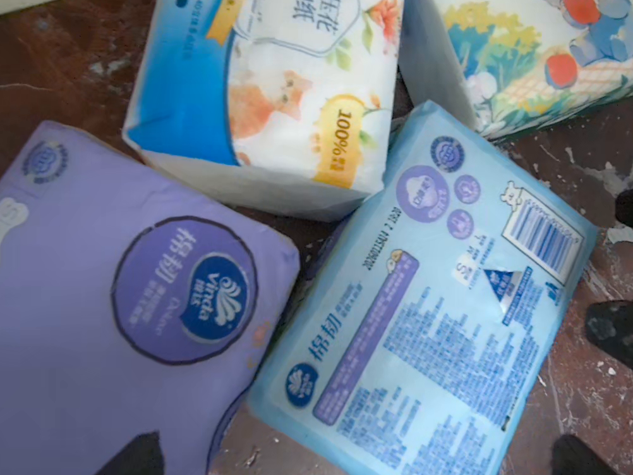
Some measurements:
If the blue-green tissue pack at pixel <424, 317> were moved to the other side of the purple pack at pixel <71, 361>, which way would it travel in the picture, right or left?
Left.
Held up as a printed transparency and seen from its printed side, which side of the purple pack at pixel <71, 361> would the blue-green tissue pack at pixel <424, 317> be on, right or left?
Right.
